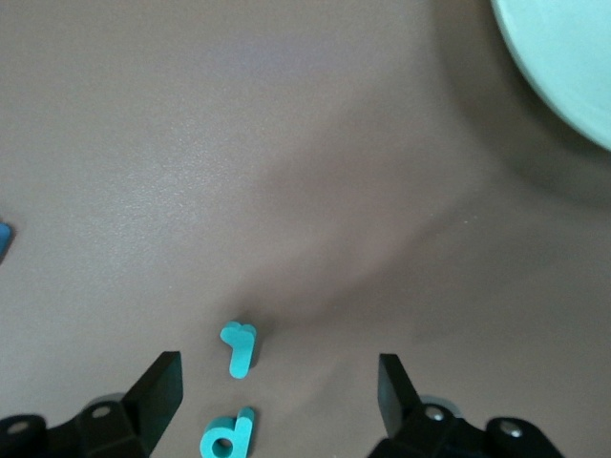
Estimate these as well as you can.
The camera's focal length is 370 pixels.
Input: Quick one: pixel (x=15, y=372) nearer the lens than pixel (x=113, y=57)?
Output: No.
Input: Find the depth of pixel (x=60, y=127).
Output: 0.171 m.
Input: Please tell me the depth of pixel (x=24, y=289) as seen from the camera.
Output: 0.184 m.
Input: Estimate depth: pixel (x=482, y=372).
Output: 0.185 m.
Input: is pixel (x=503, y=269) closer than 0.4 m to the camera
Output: Yes.
